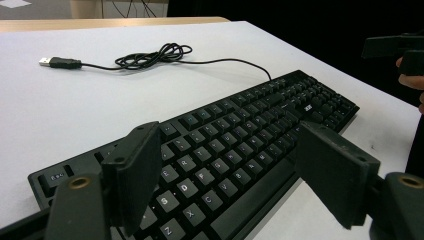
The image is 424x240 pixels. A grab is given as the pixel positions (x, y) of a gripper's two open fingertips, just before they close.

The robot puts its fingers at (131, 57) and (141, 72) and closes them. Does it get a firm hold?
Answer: Yes

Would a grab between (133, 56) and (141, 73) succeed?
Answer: Yes

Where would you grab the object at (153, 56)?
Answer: [[115, 56], [170, 67]]

